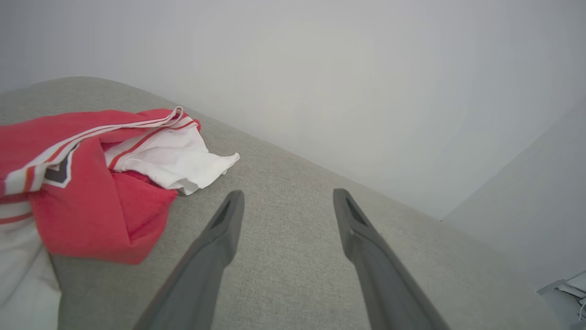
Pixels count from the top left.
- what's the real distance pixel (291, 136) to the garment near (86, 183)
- A straight line from pixel (291, 136) to the garment near (86, 183) would be 43.6 centimetres long.
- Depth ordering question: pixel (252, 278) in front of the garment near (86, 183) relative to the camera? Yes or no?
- no
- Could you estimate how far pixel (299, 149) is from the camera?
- From where the picture was taken, pixel (299, 149) is about 56.9 centimetres away.
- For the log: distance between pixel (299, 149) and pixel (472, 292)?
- The segment joining pixel (299, 149) and pixel (472, 292) has a length of 41.7 centimetres.
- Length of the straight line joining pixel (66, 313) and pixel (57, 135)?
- Pixel (57, 135) lies at a distance from pixel (66, 313) of about 12.2 centimetres.
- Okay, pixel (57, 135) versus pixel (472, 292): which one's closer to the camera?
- From the camera's viewpoint, the closer of pixel (57, 135) and pixel (472, 292) is pixel (57, 135).
